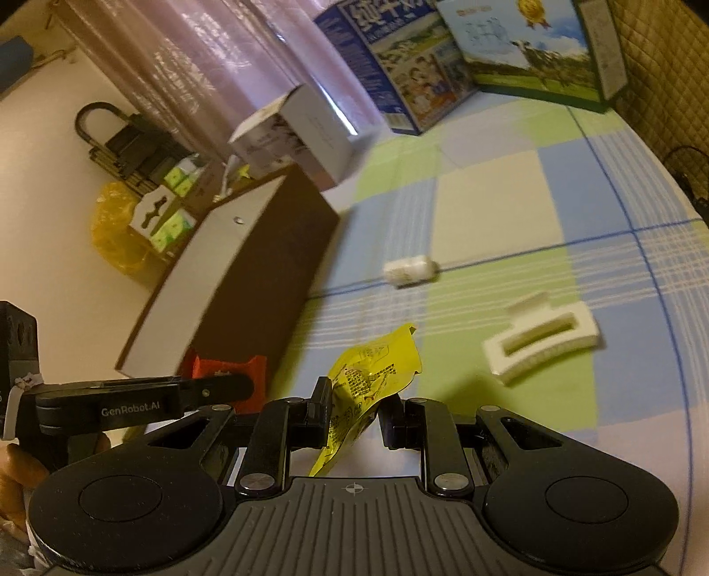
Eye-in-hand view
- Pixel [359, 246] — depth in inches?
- 17.0 inches
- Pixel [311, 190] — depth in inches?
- 17.6 inches
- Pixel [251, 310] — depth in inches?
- 13.9 inches
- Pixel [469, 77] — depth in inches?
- 19.3 inches
